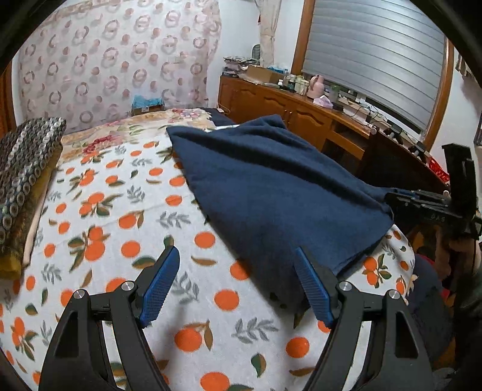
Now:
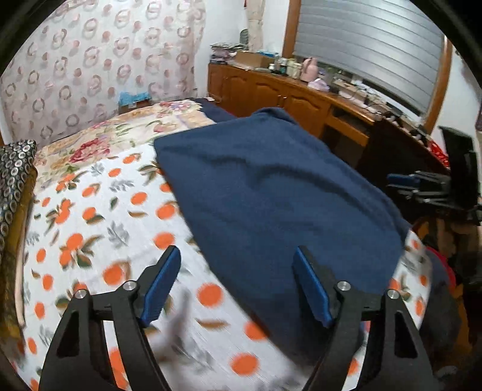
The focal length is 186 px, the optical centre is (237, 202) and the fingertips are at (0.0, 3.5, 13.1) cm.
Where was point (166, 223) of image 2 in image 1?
[178, 189]
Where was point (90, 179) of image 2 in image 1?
[113, 156]
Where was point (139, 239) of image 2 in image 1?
[154, 198]
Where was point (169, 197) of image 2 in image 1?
[182, 173]
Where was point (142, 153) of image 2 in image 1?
[160, 141]
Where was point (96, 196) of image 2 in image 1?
[119, 168]
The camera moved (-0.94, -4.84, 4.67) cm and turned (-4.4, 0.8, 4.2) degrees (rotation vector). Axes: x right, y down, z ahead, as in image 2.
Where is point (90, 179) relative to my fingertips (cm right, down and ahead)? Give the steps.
Same point in image 1: (113, 156)
Lens distortion: too large to triangulate
Estimated depth ≈ 20.0 cm
Right of the camera ≈ -20.8 cm
Down from the camera ≈ -3.3 cm
Offset = (right, down, depth) − fingertips = (-20.8, -3.3, 20.0) − (0.0, 3.5, 13.1) = (-20.8, -6.8, 6.9) cm
Between the fingers? no
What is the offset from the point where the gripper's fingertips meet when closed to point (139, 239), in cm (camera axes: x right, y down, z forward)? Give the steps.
Same point in image 1: (154, 198)
Lens distortion: too large to triangulate
Estimated depth ≈ 15.7 cm
Right of the camera ≈ -9.4 cm
Down from the camera ≈ 3.5 cm
Offset = (right, down, depth) − fingertips = (-9.4, 3.5, 15.7) − (0.0, 3.5, 13.1) = (-9.4, 0.0, 2.6) cm
Between the fingers? no
